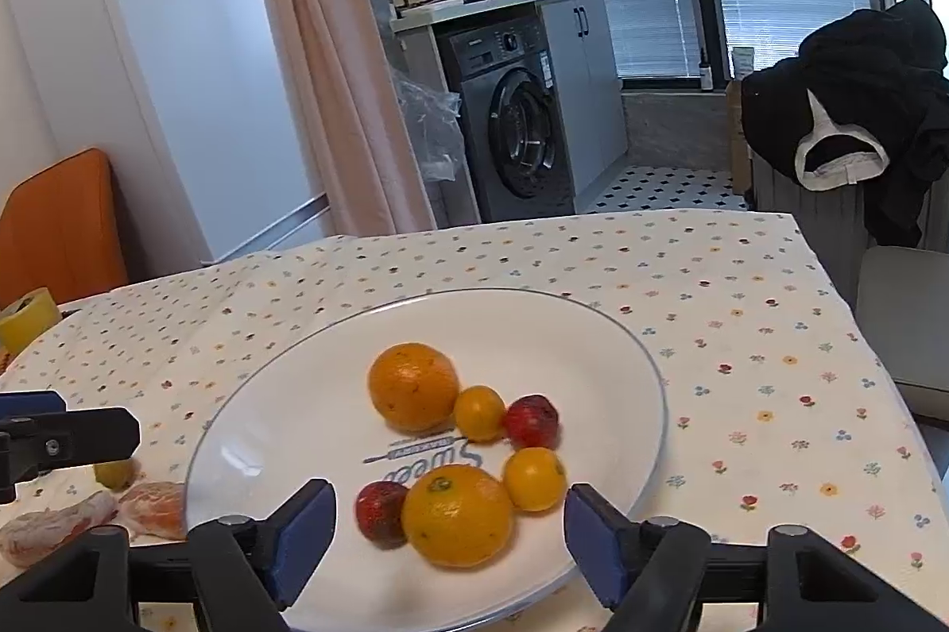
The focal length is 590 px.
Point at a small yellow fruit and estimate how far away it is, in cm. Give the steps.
Position in the image: (479, 413)
Opposite edges: (479, 386), (479, 444)
Size in the image = 444 - 386 = 58 px
True size: about 2.6 cm
Depth = focal length * true size / size in the image = 590 * 2.6 / 58 = 26.4 cm
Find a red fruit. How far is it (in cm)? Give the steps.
Position in the image: (531, 421)
Opposite edges: (501, 421), (559, 422)
Size in the image = sqrt((559 - 501)^2 + (422 - 421)^2) = 58 px
True size: about 2.4 cm
Depth = focal length * true size / size in the image = 590 * 2.4 / 58 = 24.4 cm
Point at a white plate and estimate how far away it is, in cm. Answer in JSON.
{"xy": [589, 335], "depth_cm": 26.8}
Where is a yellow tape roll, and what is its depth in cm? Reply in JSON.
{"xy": [25, 320], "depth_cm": 52.1}
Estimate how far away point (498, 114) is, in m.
1.692
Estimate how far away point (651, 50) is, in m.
2.353
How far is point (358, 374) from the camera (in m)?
0.313
